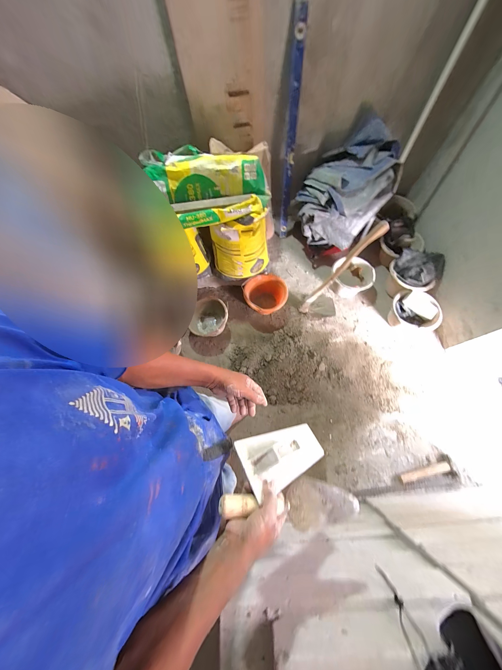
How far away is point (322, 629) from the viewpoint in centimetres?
48.1

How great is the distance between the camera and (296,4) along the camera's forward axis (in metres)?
0.91

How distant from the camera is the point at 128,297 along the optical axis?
1.60m

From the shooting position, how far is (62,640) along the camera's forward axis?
0.449 feet

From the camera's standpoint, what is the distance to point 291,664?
0.43m

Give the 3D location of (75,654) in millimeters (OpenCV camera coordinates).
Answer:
(-112, 203, 141)

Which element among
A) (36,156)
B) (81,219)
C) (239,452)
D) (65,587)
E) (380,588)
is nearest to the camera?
(65,587)

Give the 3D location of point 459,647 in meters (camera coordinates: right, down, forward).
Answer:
(0.392, 0.587, 0.415)

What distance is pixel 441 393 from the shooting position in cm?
119.8

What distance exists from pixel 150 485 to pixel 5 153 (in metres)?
1.70

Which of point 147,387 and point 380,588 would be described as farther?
point 380,588

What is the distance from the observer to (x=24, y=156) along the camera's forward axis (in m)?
1.10

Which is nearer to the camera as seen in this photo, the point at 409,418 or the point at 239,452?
the point at 239,452

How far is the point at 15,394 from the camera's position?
17.1cm

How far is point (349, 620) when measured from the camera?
49.6 centimetres

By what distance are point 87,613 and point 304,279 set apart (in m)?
1.63

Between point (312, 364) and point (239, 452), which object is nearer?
point (239, 452)

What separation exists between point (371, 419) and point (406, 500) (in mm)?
356

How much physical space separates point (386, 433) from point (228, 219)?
4.440 ft

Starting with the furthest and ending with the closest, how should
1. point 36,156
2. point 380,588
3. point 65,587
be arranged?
point 36,156, point 380,588, point 65,587

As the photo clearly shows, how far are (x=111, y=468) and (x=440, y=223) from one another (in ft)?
6.47

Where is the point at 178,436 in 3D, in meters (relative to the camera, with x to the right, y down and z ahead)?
(-0.111, 0.155, 0.338)

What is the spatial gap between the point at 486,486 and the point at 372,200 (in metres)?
1.56
